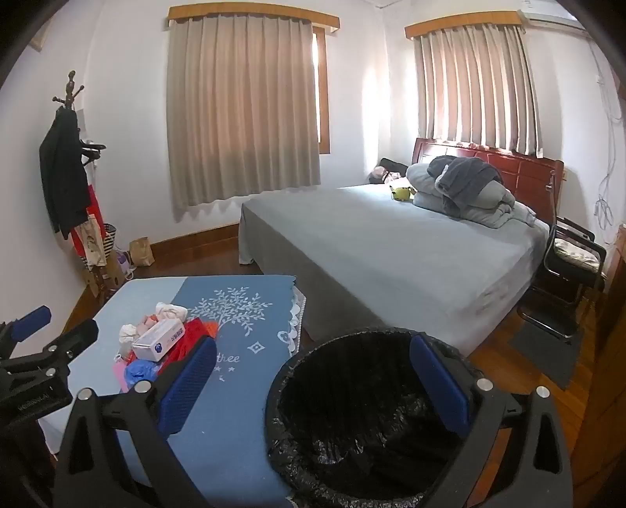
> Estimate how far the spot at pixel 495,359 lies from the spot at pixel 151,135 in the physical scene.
That's roughly 2967 millimeters.
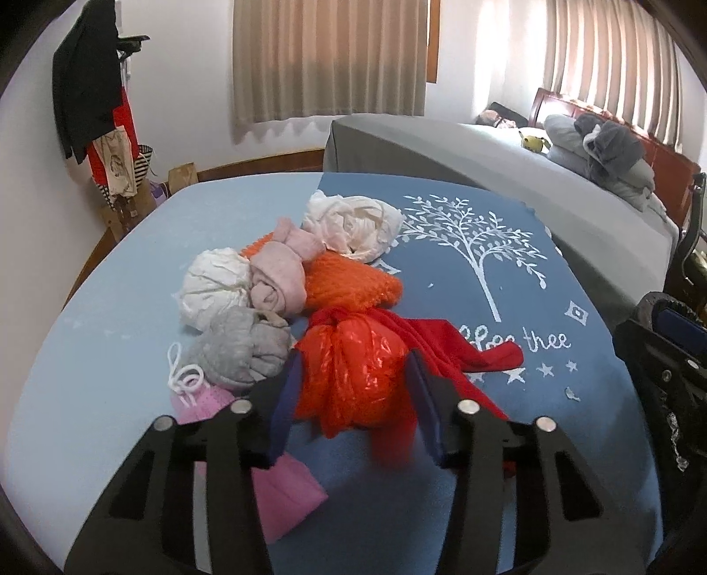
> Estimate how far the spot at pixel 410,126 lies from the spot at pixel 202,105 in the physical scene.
That's roughly 1434 millimeters.
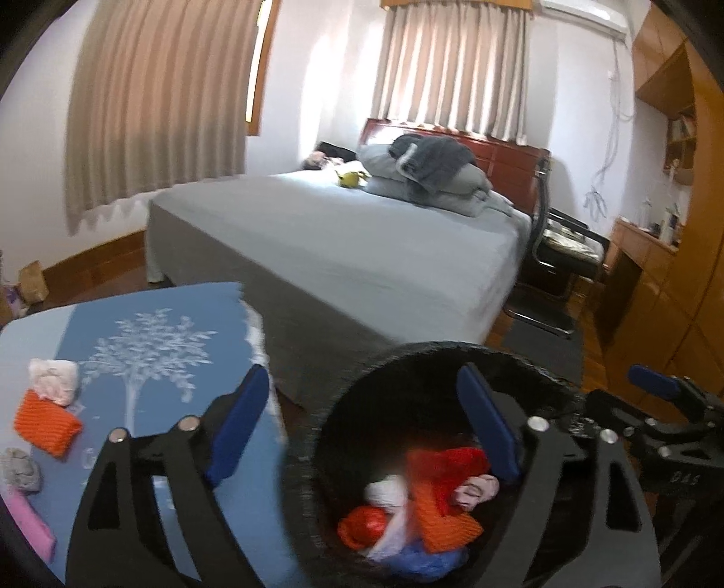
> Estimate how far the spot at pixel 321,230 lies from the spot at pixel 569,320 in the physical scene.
That's roughly 1626 millimeters.
